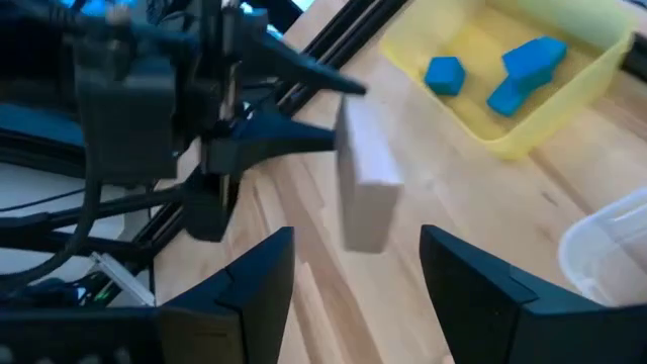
1. For someone facing the lens head-on, which arm, right or left, would have to reach across their body to touch the yellow bin at pixel (470,29)?
Right.
2. Should a hand pushing the blue block at pixel (446,71) toward the gripper rest on its right side, camera's view?
Yes.
